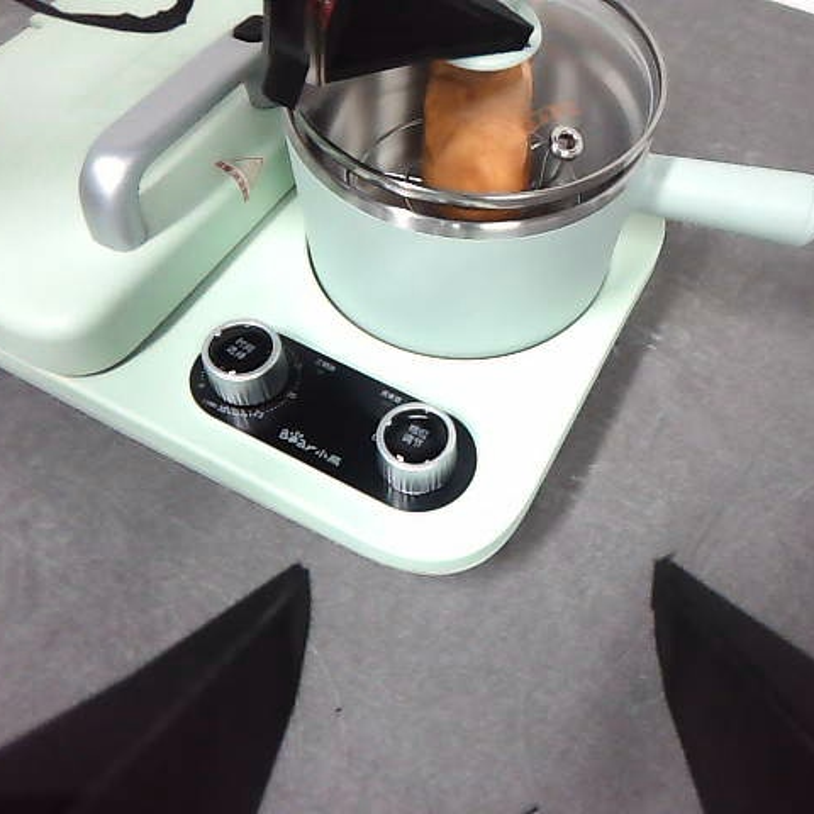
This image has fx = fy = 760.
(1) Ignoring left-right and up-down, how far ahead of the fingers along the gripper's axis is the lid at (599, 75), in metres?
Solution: 0.267 metres.
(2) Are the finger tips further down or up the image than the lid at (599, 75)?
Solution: Down.
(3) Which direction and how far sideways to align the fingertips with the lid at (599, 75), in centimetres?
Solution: 5.3 centimetres to the right.
